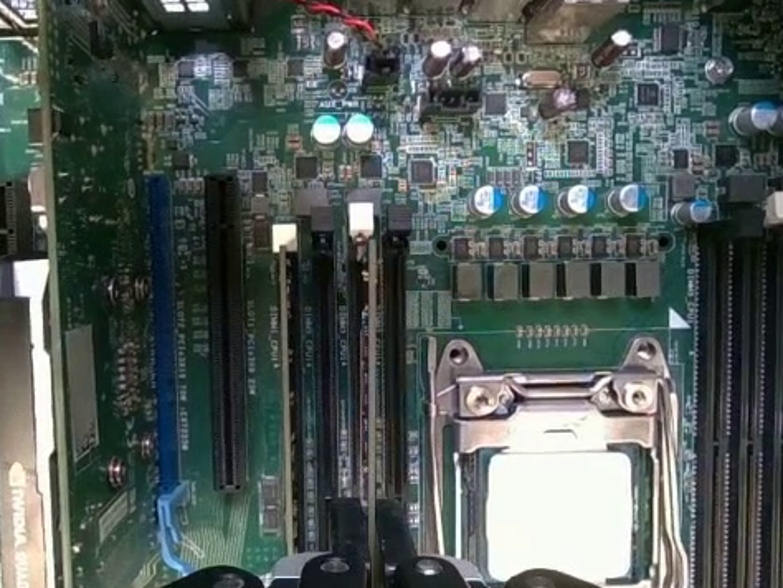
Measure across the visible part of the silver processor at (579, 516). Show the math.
Actual size ≈ 4.4 cm
Edges: (484, 516), (631, 516)
Apparent size = 631 - 484 = 147 px
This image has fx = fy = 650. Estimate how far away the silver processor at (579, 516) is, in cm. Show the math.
Distance from the camera = focal length · actual size / apparent size = 650 · 4.4 / 147 = 19.5 cm
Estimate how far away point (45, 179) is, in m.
0.119
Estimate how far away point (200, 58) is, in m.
0.188
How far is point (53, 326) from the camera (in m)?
0.121
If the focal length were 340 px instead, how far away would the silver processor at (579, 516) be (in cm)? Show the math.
Distance from the camera = focal length · actual size / apparent size = 340 · 4.4 / 147 = 10.2 cm
